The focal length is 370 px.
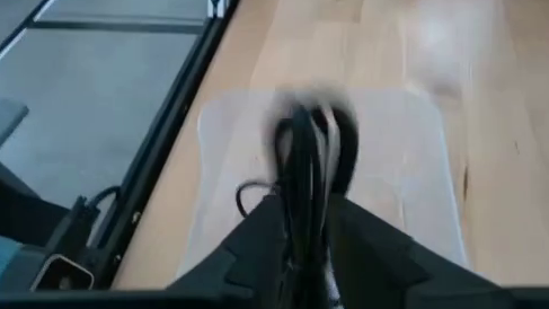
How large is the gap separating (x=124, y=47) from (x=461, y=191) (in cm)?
195.2

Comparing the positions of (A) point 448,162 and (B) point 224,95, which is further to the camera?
(B) point 224,95

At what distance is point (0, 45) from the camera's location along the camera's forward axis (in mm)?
2048

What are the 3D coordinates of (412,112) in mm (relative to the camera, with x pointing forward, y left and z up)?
(316, -119, 37)

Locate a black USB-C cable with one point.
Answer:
(304, 161)

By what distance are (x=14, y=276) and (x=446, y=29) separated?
420 mm

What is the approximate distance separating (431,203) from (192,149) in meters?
0.200

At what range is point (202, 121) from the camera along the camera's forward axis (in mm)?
342

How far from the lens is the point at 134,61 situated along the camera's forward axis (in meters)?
1.807

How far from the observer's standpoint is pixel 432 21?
0.384 m

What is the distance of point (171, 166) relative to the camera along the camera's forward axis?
316 millimetres

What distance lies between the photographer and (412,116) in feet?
1.030

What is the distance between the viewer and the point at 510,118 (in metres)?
0.299

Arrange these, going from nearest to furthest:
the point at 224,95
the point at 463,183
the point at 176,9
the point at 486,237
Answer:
the point at 486,237, the point at 463,183, the point at 224,95, the point at 176,9

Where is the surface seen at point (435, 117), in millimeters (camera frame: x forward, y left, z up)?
(310, -137, 31)

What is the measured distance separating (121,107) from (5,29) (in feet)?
3.954

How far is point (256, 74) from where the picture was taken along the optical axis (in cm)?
37.2

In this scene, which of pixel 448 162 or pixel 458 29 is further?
pixel 458 29
